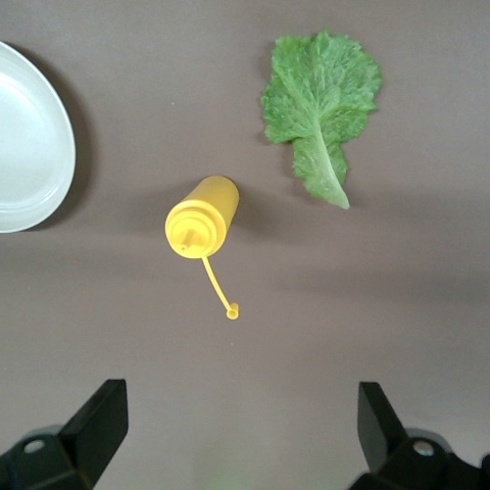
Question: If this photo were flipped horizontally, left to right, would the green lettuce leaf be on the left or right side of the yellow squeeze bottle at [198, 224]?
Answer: left

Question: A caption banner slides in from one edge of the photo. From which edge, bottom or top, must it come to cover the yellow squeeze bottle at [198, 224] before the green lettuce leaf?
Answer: bottom

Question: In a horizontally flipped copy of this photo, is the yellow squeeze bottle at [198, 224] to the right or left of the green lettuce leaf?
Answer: right

